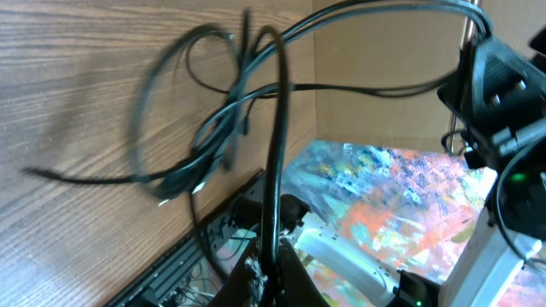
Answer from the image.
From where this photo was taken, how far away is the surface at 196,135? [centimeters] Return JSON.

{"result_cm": 49.8}

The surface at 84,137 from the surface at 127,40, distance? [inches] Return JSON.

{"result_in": 5.4}

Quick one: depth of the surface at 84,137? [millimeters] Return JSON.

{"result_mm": 332}

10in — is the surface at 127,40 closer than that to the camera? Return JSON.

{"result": false}

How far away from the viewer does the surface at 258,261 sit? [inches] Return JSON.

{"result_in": 3.0}

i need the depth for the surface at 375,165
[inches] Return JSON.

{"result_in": 40.7}

